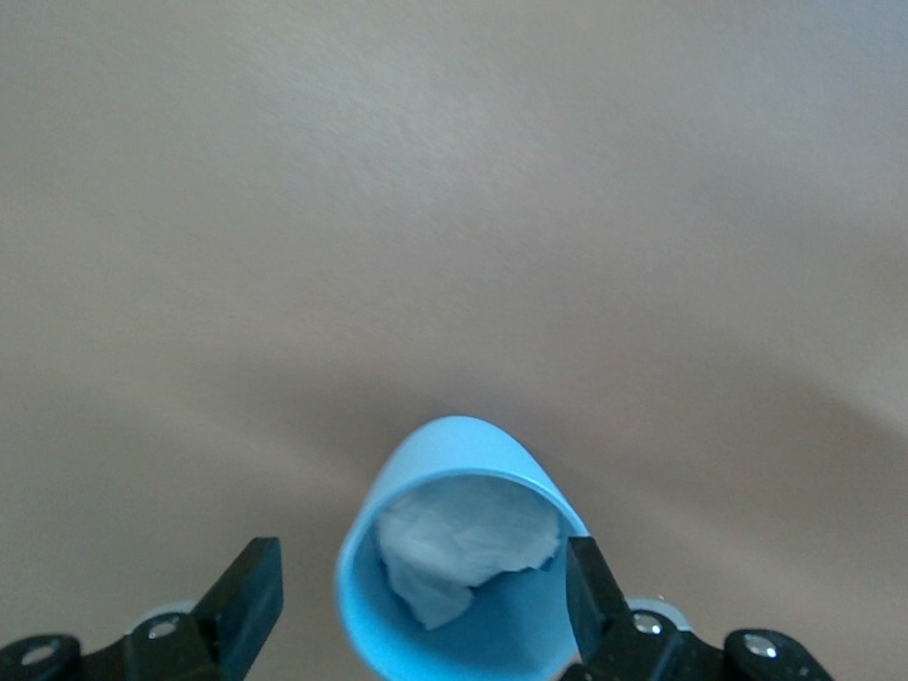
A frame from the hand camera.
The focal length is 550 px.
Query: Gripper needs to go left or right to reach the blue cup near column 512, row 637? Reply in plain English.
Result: Aligning the TCP with the blue cup near column 512, row 637 requires a shift to the right.
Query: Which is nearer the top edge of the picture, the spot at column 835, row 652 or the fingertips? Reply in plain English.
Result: The fingertips are closer to the top edge than the spot at column 835, row 652.
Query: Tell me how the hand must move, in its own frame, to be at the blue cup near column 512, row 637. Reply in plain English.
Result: Measured from the fingertips in the gripper frame, the blue cup near column 512, row 637 lies 1.2 inches to the right, 1.9 inches down and 1.4 inches forward.
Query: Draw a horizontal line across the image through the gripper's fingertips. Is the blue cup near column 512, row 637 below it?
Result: Yep.
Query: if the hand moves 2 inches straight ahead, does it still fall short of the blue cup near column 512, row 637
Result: nope
